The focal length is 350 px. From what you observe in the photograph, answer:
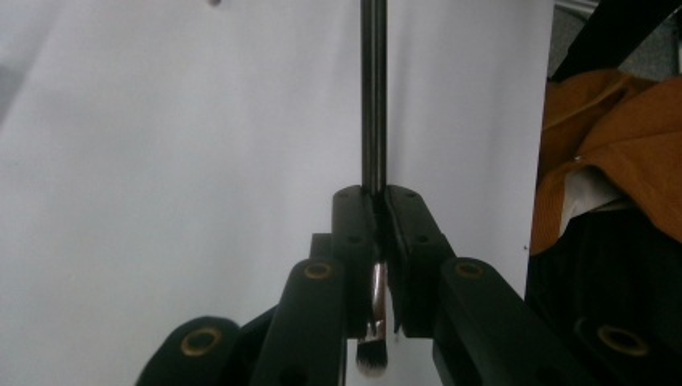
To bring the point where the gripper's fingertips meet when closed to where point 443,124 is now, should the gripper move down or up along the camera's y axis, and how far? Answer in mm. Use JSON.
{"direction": "up", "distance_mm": 47}

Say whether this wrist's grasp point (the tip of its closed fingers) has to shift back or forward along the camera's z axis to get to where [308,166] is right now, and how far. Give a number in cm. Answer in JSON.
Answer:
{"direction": "forward", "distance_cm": 7.7}

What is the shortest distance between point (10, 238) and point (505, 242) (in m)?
0.250

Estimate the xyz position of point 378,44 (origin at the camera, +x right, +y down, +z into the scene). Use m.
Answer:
(0.009, -0.036, 0.083)

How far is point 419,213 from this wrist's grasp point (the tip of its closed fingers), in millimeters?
25

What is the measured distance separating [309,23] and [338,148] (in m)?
0.085

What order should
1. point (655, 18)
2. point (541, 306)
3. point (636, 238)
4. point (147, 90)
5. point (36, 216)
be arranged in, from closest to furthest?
point (36, 216) < point (147, 90) < point (636, 238) < point (541, 306) < point (655, 18)

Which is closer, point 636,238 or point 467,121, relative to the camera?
point 467,121

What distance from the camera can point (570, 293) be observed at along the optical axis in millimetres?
249

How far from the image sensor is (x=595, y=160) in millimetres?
215

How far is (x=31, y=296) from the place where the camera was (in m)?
0.162

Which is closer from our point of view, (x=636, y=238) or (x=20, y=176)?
(x=20, y=176)

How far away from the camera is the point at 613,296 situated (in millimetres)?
235

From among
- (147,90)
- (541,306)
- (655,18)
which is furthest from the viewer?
(655,18)

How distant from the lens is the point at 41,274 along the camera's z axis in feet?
0.540

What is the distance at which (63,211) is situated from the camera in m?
0.173

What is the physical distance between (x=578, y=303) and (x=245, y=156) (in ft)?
0.813

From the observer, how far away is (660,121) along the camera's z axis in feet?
0.766

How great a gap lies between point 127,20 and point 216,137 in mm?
93

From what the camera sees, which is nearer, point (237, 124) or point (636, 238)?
point (237, 124)

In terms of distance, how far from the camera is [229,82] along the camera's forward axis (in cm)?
20.0

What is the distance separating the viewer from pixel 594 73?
0.292 m

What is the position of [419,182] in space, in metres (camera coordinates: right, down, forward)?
(0.043, -0.006, 0.194)

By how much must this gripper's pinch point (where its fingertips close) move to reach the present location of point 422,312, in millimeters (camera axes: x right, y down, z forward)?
(8, 19, -37)

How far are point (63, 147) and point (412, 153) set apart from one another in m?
0.187

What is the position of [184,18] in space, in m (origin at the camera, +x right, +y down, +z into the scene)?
(-0.095, -0.105, 0.208)

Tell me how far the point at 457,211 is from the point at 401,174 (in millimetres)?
37
